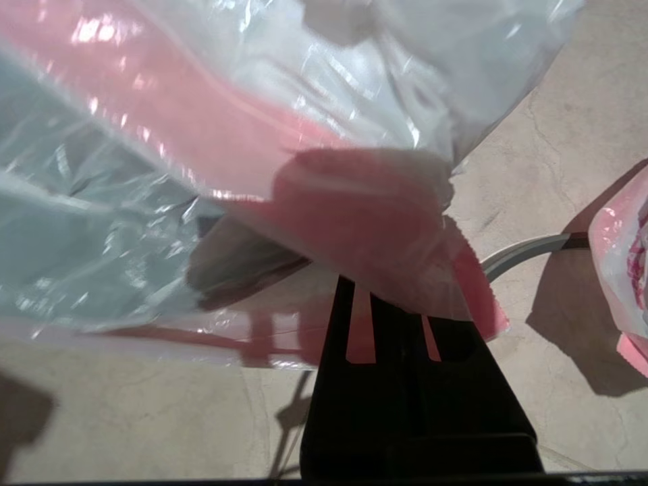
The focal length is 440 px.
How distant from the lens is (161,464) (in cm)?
36.9

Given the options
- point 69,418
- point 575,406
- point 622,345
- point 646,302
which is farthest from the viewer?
point 69,418

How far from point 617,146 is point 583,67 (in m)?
0.071

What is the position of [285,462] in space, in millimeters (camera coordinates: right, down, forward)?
(-31, 180, 358)

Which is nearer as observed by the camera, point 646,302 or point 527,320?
point 646,302

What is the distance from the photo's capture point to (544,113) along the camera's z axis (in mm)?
346

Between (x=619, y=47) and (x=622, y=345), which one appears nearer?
(x=622, y=345)

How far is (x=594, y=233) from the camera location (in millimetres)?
294

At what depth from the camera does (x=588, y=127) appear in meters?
0.342

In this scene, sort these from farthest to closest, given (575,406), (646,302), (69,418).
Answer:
(69,418)
(575,406)
(646,302)

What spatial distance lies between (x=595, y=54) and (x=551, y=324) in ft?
0.742

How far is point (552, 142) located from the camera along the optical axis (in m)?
0.344

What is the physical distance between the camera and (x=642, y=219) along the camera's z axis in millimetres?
303

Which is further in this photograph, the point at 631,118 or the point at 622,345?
the point at 631,118

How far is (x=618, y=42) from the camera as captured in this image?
343 mm

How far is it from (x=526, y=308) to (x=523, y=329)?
0.056 feet

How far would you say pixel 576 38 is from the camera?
349 millimetres

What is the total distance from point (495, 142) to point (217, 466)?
353 mm

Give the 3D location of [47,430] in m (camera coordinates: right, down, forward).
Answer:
(-0.234, 0.159, 0.381)

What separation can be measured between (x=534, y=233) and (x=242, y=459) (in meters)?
0.303

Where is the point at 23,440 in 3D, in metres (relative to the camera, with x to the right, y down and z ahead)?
(-0.254, 0.168, 0.383)

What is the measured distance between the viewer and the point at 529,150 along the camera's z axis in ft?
1.135

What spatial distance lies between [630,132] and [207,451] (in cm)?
43.7
